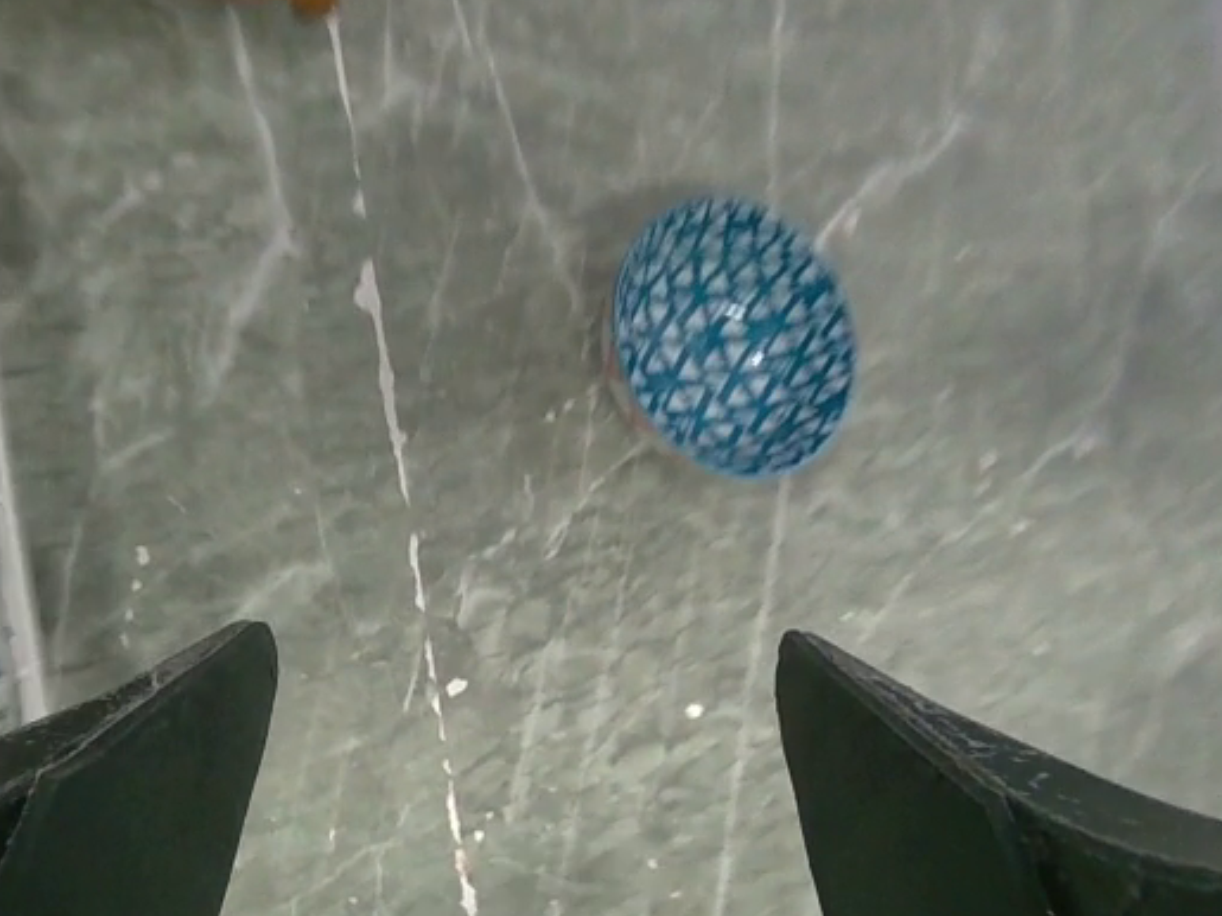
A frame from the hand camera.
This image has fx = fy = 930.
In this image, is the blue bowl narrower than 0.23 m? Write 1 for yes and 0 for no.
Answer:
1
If I'm looking through this camera, how far away is the blue bowl? [meters] Just the number.
Answer:
0.405
